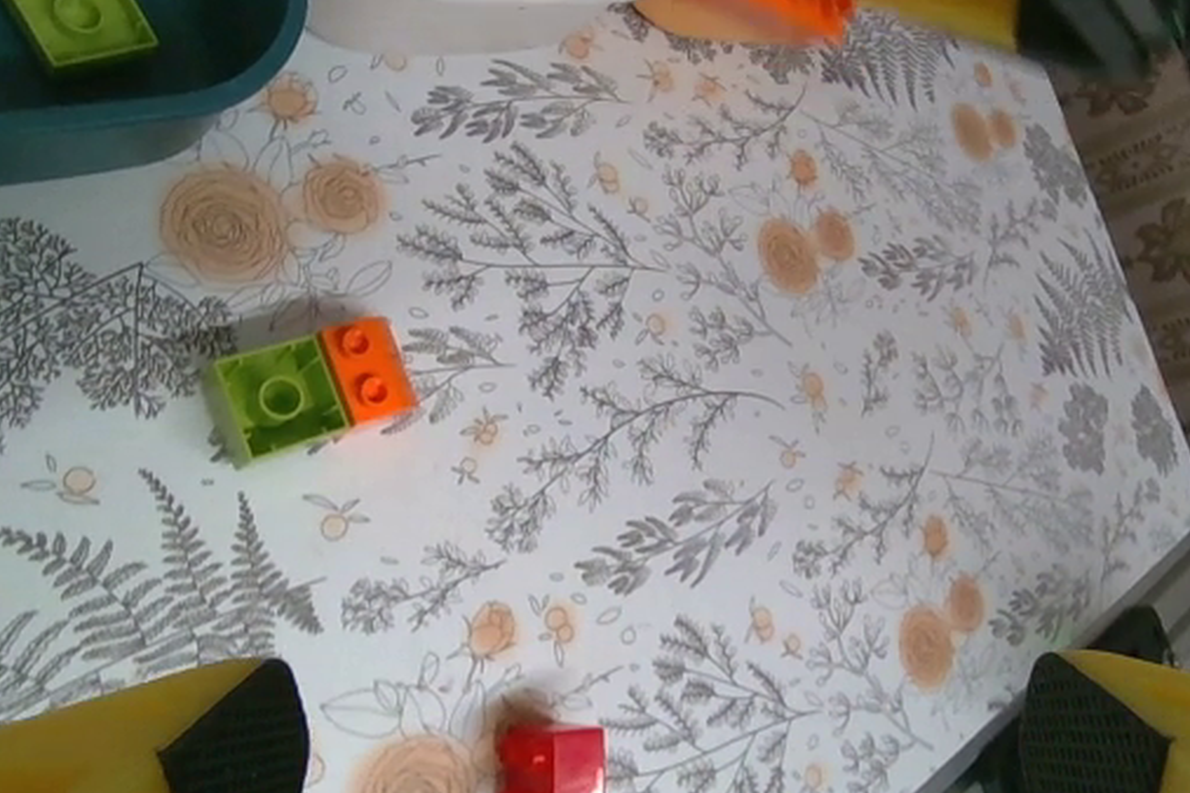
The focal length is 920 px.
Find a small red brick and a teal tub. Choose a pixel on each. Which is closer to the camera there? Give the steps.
Small red brick: pixel (552, 777), depth ≈ 28.3 cm
Teal tub: pixel (118, 106), depth ≈ 22.1 cm
Compare the depths: 22.1 < 28.3
Closer: teal tub
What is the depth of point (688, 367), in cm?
39.8
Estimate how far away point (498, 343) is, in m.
0.34
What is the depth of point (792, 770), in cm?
37.7
